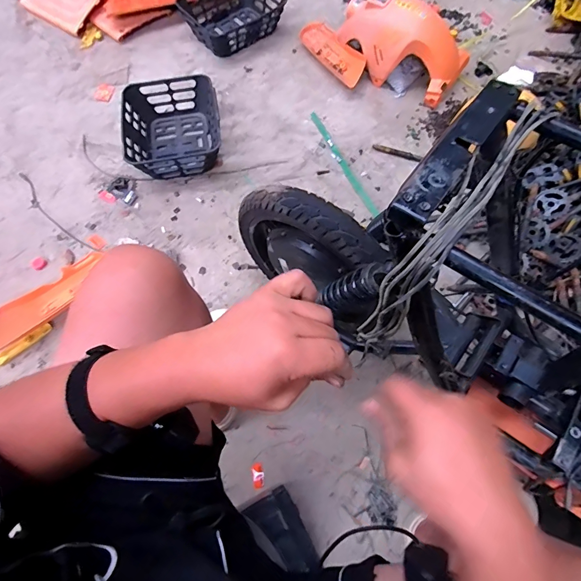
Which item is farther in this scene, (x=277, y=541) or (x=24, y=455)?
(x=277, y=541)

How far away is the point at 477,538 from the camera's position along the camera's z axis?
9.40 inches

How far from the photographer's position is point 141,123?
1.225 m

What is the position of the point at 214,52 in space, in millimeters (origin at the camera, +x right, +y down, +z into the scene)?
(-293, -914, 1434)

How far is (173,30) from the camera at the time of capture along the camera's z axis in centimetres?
150.6

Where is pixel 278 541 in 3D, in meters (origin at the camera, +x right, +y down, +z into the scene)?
(-0.021, 0.430, 0.640)

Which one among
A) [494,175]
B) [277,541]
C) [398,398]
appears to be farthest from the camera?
[277,541]

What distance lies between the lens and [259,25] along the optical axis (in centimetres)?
138.6

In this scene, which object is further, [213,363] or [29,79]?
[29,79]

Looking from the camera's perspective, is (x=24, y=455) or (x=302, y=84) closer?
(x=24, y=455)

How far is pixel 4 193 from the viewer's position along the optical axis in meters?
1.157

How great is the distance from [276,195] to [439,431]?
49.6 cm

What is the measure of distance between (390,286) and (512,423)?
487 mm

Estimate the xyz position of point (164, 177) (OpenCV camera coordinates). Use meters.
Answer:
(-0.390, -0.348, 1.154)

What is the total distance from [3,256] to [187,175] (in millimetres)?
570

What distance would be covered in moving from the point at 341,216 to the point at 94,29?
1.516 metres

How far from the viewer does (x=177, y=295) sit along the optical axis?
42.5 centimetres

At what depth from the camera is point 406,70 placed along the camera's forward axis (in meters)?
1.285

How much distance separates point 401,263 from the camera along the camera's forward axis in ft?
1.154

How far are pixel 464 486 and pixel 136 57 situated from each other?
1.776m

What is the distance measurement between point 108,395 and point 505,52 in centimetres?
179.8

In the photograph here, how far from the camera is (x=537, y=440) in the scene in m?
0.658

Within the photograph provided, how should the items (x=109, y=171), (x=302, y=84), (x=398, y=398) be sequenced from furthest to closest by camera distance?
(x=302, y=84) → (x=109, y=171) → (x=398, y=398)
